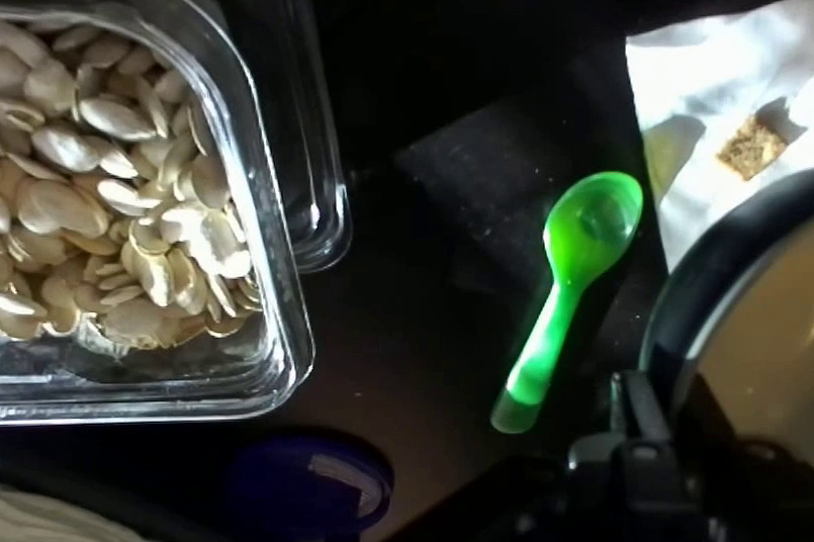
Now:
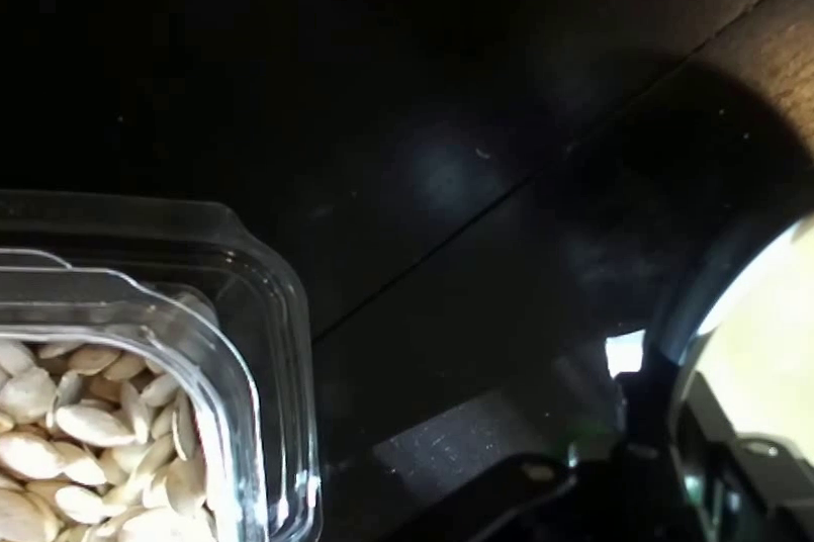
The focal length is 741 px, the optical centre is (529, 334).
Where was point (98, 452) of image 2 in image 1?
[127, 147]
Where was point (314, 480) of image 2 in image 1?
[340, 187]
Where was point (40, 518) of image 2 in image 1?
[90, 209]
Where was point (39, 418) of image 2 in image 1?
[66, 111]
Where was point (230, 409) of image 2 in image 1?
[231, 102]
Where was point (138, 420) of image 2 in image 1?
[156, 115]
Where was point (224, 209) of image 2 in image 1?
out of view
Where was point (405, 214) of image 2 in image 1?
out of view
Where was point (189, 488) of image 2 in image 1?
[214, 184]
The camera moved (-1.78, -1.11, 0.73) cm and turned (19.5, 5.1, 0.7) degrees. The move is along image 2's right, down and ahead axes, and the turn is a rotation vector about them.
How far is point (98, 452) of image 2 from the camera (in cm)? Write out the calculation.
Same point in image 1: (127, 147)
Lens distortion: small
With the camera's turn undone = (127, 147) rotated by (-19.5, -5.1, -0.7) degrees = (48, 406)
Disparity in x = 48 - 98 = -50 px
Pixels from centre = 48 - 529 = -481 px
Depth = (focal length · move right - pixels from centre · move ahead) / disparity = (741 · (-1.78) - (-481) · 0.73) / (-50) = (-1318.98 - (-351.13)) / (-50) = -967.85 / (-50) = 19.4 cm
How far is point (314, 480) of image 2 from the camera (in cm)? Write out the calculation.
Same point in image 1: (340, 187)
Lens distortion: small
With the camera's turn undone = (340, 187) rotated by (-19.5, -5.1, -0.7) degrees = (269, 444)
Disparity in x = 269 - 314 = -45 px
Pixels from centre = 269 - 529 = -260 px
Depth = (focal length · move right - pixels from centre · move ahead) / disparity = (741 · (-1.78) - (-260) · 0.73) / (-45) = (-1318.98 - (-189.8)) / (-45) = -1129.18 / (-45) = 25.1 cm
